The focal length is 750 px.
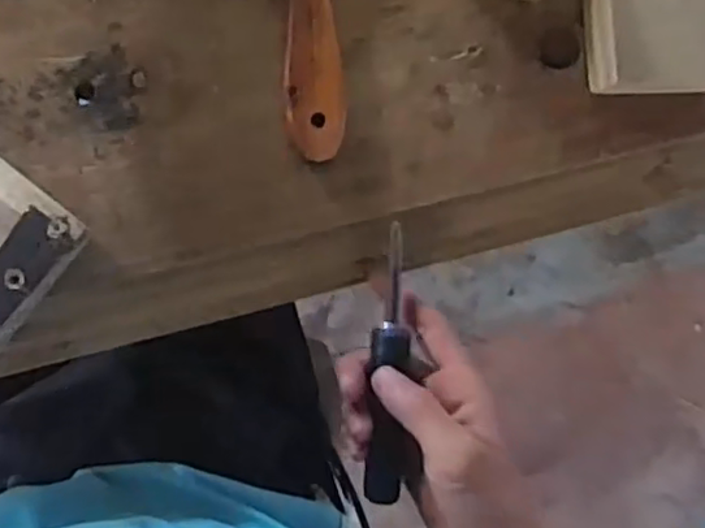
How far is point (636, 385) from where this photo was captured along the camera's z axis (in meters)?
1.293

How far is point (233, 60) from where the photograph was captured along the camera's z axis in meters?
0.356

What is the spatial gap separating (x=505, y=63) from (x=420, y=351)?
0.150 meters

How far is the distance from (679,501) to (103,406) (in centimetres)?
110.2

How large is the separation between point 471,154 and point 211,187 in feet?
0.427

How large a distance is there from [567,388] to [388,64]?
99.1 centimetres

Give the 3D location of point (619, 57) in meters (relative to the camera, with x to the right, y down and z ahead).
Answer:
(0.124, -0.100, 0.385)

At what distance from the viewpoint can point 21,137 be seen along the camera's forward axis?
12.97 inches

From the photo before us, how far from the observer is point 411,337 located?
1.243 ft

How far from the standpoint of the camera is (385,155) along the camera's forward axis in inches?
14.65

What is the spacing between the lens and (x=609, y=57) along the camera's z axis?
38.7 centimetres

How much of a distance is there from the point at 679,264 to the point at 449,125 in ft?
3.524

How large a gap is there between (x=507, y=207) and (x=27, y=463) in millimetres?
299

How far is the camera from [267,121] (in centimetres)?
36.1

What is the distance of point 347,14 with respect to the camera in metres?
0.368

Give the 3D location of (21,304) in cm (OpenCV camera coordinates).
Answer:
(-13.7, 1.7, 29.4)

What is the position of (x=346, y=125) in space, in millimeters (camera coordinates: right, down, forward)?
(-4, -68, 365)

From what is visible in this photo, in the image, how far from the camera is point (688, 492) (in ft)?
4.277
